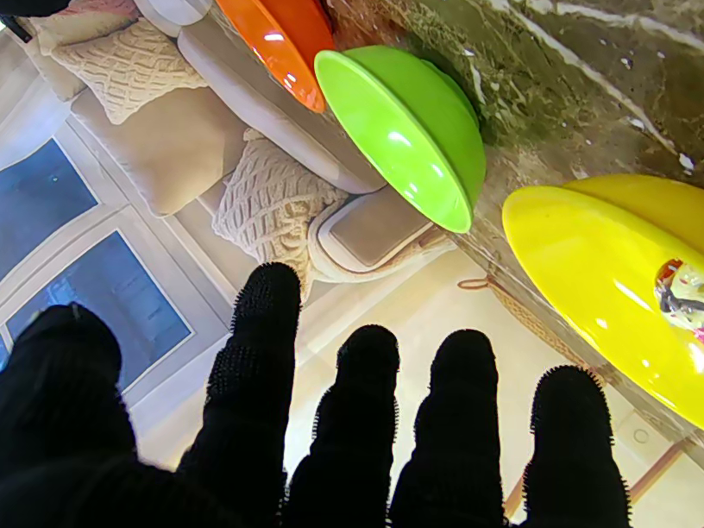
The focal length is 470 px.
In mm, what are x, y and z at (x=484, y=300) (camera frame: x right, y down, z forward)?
(158, 45, 596)

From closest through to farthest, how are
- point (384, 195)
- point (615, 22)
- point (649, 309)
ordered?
point (615, 22), point (649, 309), point (384, 195)

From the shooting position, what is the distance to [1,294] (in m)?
0.660

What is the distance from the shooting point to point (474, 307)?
1.944 feet

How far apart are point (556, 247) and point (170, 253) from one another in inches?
20.83

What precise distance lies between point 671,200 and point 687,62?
4.4 centimetres

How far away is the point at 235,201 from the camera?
2.190 ft

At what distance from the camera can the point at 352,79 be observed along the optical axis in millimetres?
304

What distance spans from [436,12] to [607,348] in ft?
0.636

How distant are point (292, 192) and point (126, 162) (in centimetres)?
29.0

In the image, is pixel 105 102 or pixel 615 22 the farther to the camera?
pixel 105 102

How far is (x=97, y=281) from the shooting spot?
0.638 m

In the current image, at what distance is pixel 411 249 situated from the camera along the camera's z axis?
2.013 ft

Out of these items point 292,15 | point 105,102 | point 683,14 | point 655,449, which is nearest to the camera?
point 683,14

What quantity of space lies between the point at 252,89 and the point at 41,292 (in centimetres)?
45.0

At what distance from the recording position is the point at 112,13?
2.770 feet

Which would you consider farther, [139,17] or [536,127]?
[139,17]

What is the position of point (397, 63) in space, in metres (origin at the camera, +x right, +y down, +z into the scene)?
(0.024, -0.110, 0.268)

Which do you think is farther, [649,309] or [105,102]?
[105,102]

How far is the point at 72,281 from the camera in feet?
2.117

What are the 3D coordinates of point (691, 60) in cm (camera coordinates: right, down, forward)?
(10.7, -6.4, 16.3)

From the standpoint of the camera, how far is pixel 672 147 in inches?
7.77

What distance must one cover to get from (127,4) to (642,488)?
1.082 metres
